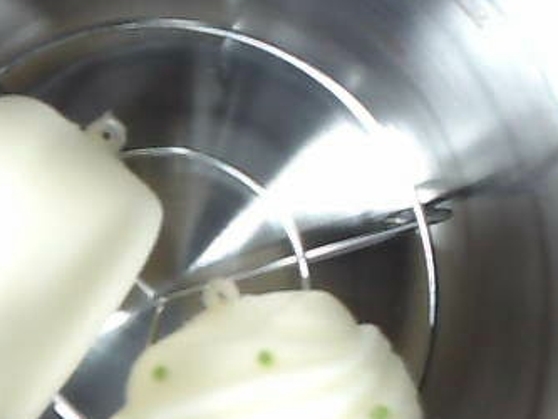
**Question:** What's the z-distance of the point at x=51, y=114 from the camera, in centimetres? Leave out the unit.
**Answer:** 12.8

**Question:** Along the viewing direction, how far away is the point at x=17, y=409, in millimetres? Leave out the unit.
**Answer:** 115

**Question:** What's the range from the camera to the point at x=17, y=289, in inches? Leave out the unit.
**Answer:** 4.5

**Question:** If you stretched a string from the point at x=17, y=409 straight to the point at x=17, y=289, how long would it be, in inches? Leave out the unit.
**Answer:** 0.8

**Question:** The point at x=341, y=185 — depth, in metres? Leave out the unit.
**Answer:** 0.196

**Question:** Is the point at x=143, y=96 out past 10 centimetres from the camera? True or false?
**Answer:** true

